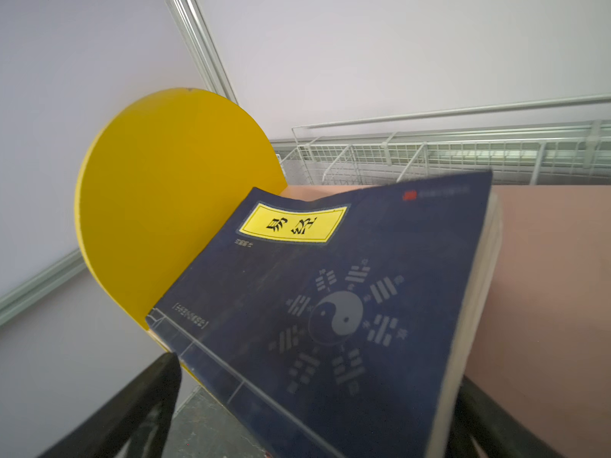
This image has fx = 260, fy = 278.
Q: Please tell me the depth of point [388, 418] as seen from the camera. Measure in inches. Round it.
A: Approx. 3 inches.
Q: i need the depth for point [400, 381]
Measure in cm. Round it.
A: Approx. 8 centimetres.
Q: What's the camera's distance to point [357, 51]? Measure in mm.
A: Approx. 337 millimetres.
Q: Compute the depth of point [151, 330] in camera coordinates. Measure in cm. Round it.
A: Approx. 18 centimetres.
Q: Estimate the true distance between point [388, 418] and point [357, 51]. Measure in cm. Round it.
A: Approx. 38 centimetres.
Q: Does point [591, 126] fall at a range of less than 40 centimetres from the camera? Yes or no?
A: Yes.
